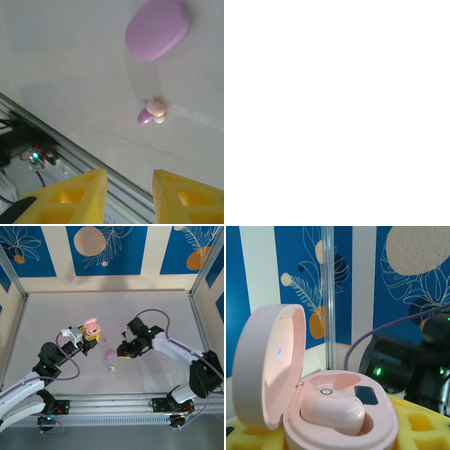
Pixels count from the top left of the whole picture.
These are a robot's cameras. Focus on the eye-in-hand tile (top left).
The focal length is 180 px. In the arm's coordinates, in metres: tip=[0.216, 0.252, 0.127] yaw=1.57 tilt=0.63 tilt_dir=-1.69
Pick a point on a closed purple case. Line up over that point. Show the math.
Closed purple case: pixel (156, 29)
Where the gripper would land: (198, 110)
Error right in the picture ~ -0.036 m
Error up in the picture ~ 0.072 m
Picture right, in the arm's axes = (cos(yaw), sin(yaw)) = (cos(1.57), sin(1.57)) = (0.001, 1.000)
Picture up, in the arm's axes = (-sin(yaw), cos(yaw)) = (-1.000, 0.001)
Move = error right * picture right + error up * picture up = -0.036 * (0.001, 1.000) + 0.072 * (-1.000, 0.001) = (-0.072, -0.036) m
Goal = tip + move = (0.216, 0.252) + (-0.072, -0.036) = (0.144, 0.216) m
Distance to move = sqrt((-0.072)**2 + (-0.036)**2) = 0.080 m
Lined up before moving (within 0.02 m)? 0.080 >= 0.02, so no
